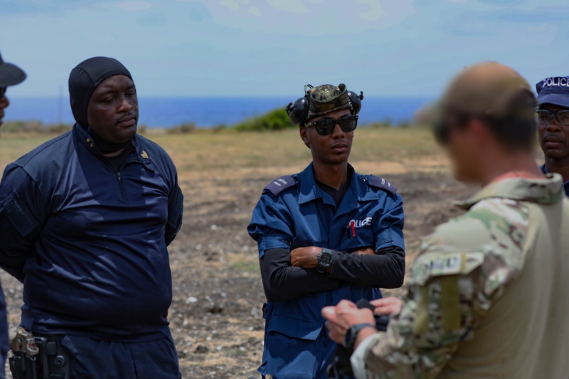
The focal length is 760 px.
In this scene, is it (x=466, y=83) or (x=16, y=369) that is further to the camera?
(x=16, y=369)

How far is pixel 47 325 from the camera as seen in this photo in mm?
3797

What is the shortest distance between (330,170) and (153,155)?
38.6 inches

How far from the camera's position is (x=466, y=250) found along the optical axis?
2.14m

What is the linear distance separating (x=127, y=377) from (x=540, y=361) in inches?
86.3

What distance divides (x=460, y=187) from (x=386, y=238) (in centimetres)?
1339

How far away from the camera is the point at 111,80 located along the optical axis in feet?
13.0

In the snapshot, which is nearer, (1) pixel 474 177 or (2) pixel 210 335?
(1) pixel 474 177

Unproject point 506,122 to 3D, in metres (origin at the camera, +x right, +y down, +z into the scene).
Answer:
(0.64, -0.19, 2.21)

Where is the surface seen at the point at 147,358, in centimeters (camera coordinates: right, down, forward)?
(-70, 87, 393)

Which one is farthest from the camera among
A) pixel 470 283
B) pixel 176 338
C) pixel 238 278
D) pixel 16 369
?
pixel 238 278

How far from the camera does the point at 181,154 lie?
82.4 ft

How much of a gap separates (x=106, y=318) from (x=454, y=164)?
215cm

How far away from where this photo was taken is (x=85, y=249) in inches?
150

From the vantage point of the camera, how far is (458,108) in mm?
2223

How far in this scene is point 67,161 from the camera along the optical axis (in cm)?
388

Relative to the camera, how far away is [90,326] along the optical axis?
12.5ft

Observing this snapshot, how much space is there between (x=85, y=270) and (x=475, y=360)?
7.15 feet

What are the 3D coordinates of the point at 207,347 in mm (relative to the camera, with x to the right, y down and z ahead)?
(-786, 1607, 7767)

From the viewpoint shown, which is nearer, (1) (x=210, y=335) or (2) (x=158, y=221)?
(2) (x=158, y=221)

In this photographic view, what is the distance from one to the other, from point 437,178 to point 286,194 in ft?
46.7

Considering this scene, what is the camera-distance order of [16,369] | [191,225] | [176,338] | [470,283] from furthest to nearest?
[191,225]
[176,338]
[16,369]
[470,283]

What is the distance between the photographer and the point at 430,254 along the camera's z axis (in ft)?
7.15
